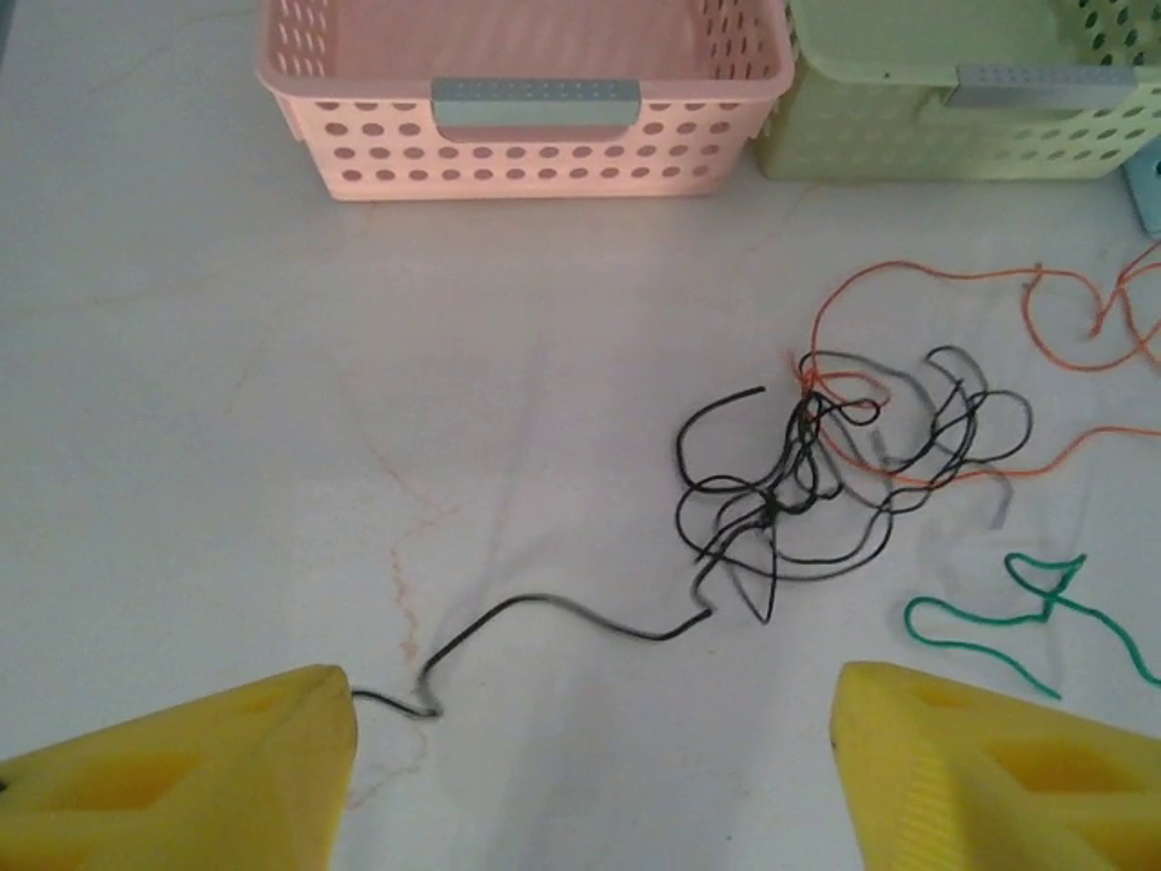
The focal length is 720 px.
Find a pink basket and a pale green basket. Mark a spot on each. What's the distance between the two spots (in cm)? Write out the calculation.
Pink basket: pixel (412, 98), depth ≈ 26.3 cm
Pale green basket: pixel (877, 104), depth ≈ 30.5 cm
Difference across the image ≈ 19.1 cm
Depth difference = 30.5 - 26.3 = 4.2 cm
Total distance = √(difference across the image² + depth difference²) = √(19.1² + 4.2²) = 19.6 cm
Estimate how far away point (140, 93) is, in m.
0.351
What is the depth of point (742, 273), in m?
0.348
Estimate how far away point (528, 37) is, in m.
0.377
